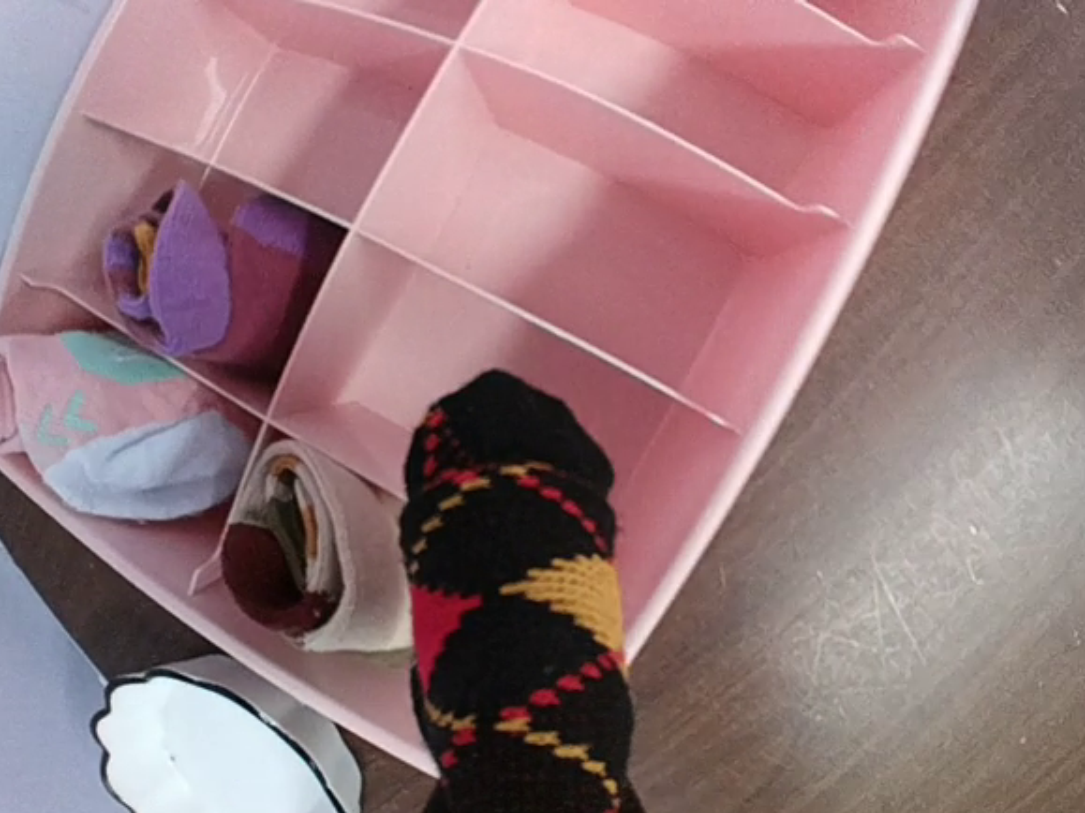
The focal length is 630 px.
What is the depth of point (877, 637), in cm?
22.8
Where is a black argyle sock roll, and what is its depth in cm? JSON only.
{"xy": [506, 519], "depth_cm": 8.9}
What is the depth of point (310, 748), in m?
0.227
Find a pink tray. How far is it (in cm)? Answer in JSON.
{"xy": [615, 201], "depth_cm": 20.7}
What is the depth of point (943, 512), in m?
0.215
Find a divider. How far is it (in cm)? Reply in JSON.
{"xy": [295, 94], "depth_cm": 21.2}
